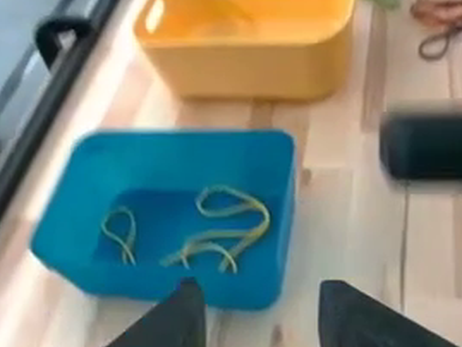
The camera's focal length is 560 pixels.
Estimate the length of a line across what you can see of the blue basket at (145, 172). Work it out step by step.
Physical size ≈ 18.8 cm
Opposite edges: (42, 219), (291, 219)
Size in pixels = 291 − 42 = 249 px
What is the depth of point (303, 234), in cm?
43.8
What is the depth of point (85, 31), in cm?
65.2
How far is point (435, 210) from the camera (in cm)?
42.3
